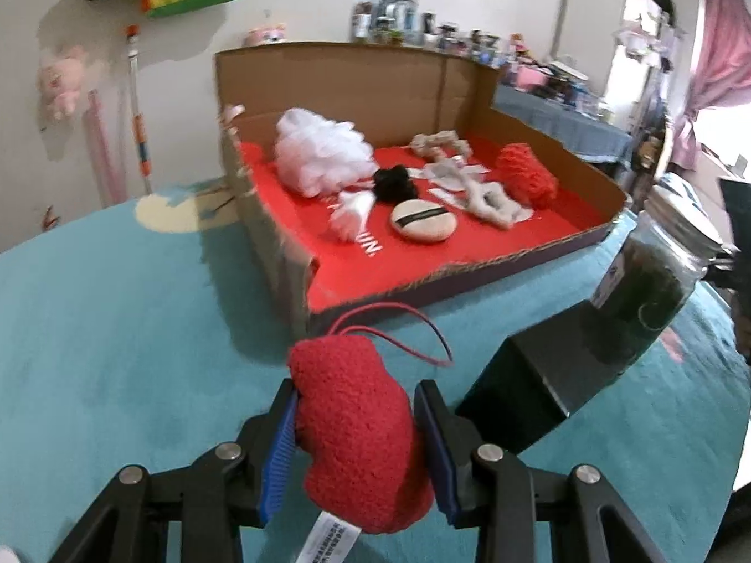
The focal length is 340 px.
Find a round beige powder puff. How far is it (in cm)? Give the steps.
Position in the image: (422, 223)
Edges: (390, 213), (456, 228)
Size in pixels = √((456 − 390)² + (228 − 213)²) = 68 px
Real size ≈ 5.5 cm
Distance = focal length × real size / size in pixels = 340 × 5.5 / 68 = 27.5 cm
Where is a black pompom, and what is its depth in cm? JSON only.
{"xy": [394, 183], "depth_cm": 28.4}
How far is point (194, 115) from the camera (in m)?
1.002
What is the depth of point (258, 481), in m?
0.069
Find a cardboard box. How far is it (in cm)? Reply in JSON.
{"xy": [468, 85], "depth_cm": 38.4}
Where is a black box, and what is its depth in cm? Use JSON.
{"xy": [523, 390], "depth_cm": 11.6}
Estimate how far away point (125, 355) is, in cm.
17.0
